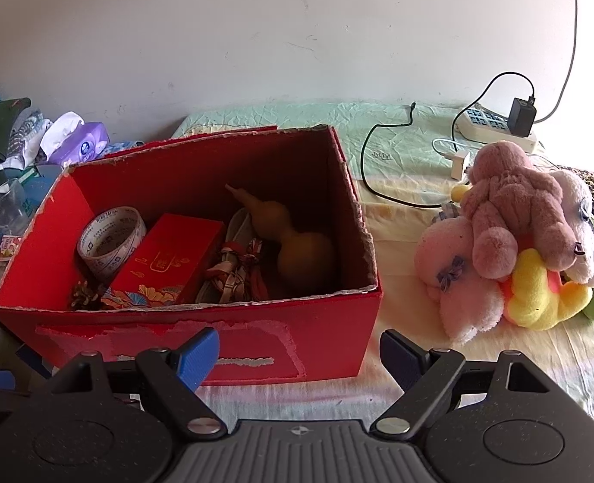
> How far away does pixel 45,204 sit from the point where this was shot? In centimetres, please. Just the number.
24.2
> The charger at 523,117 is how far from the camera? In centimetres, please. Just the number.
44.0
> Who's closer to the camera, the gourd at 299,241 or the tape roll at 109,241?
gourd
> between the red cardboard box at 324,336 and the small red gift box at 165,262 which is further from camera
small red gift box
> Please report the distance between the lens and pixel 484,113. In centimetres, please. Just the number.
52.9
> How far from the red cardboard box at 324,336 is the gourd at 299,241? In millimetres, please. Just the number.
118
